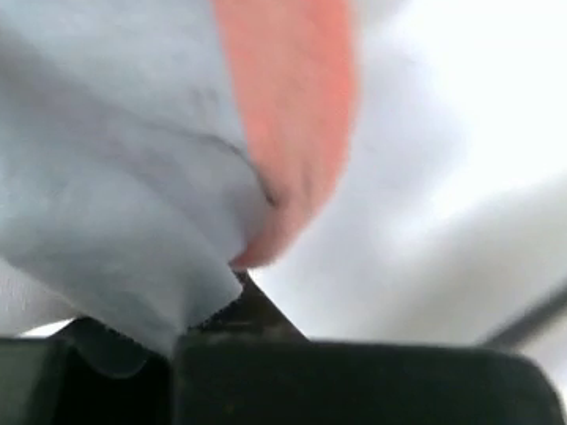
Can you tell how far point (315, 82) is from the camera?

~10 in.

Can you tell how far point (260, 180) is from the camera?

~9 in.

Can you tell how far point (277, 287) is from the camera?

~10 in.

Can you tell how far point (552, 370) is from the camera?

~11 in.

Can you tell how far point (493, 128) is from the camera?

~10 in.

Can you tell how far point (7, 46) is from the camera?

~8 in.

